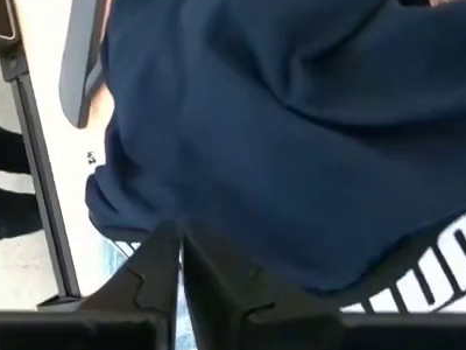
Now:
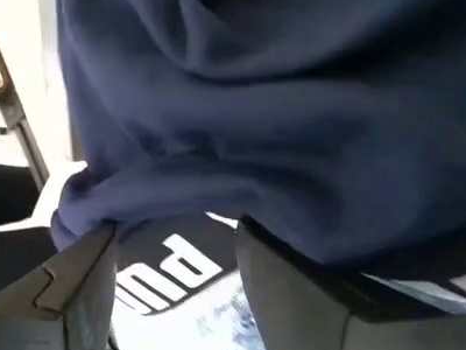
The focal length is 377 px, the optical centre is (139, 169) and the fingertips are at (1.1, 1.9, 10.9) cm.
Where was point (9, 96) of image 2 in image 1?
[15, 50]
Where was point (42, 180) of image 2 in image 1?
[32, 142]
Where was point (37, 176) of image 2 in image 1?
[27, 136]
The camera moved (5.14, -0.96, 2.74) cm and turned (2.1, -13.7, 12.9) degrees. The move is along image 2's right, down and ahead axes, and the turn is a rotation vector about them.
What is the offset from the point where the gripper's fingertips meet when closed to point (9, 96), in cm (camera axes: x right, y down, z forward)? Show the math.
Match in image 1: (15, 50)
Lens distortion: small
With the camera's turn undone = (15, 50) rotated by (-2.1, 13.7, -12.9) degrees = (89, 90)
Shift in x = 89 - 9 = 80 px
Pixels from centre = 89 - 139 = -50 px
Depth = (focal length × move right - pixels from centre × move ahead) / shift = (377 × 5.14 - (-50) × 2.74) / 80 = (1937.78 - (-137)) / 80 = 2074.78 / 80 = 25.9 cm
Right of the camera = (x - centre x) × depth / focal length = (9 - 139) × 25.9 / 377 = -8.9 cm
Down from the camera = (y - centre y) × depth / focal length = (96 - 169) × 25.9 / 377 = -5.0 cm
Offset = (right, down, depth) - fingertips = (-8.9, -5.0, 25.9) - (1.1, 1.9, 10.9) = (-10.0, -6.9, 15.0) cm
Is that point where the fingertips would close? no
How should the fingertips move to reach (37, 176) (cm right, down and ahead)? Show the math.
Match in image 1: (27, 136)
Lens distortion: small
With the camera's turn undone = (27, 136) rotated by (-2.1, 13.7, -12.9) degrees = (117, 166)
Shift in x = 117 - 37 = 80 px
Pixels from centre = 117 - 139 = -22 px
Depth = (focal length × move right - pixels from centre × move ahead) / shift = (377 × 5.14 - (-22) × 2.74) / 80 = (1937.78 - (-60.28)) / 80 = 1998.06 / 80 = 25.0 cm
Right of the camera = (x - centre x) × depth / focal length = (37 - 139) × 25.0 / 377 = -6.8 cm
Down from the camera = (y - centre y) × depth / focal length = (176 - 169) × 25.0 / 377 = 0.5 cm
Offset = (right, down, depth) - fingertips = (-6.8, 0.5, 25.0) - (1.1, 1.9, 10.9) = (-7.9, -1.4, 14.1) cm
Is that point where the fingertips would close? no
